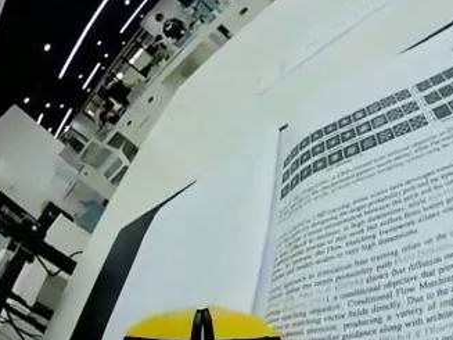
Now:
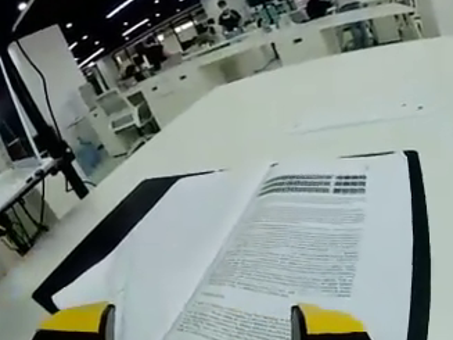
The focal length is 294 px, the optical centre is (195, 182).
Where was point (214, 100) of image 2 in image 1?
[177, 102]
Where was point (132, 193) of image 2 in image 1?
[111, 253]
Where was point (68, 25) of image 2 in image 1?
[26, 101]
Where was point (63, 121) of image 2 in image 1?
[57, 194]
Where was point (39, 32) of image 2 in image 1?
[0, 120]
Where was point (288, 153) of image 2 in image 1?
[299, 100]
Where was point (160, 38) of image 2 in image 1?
[118, 76]
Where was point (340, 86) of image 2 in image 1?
[314, 4]
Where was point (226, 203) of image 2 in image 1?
[233, 231]
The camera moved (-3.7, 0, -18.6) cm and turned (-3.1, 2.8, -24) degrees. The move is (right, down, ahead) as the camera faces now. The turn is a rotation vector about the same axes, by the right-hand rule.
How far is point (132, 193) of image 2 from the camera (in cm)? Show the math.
Match in image 1: (111, 253)
Lens distortion: too large to triangulate
Depth by eye ≈ 56.0 cm
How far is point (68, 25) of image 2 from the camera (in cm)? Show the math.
Match in image 1: (26, 101)
Lens distortion: too large to triangulate
Depth by eye ≈ 465.3 cm
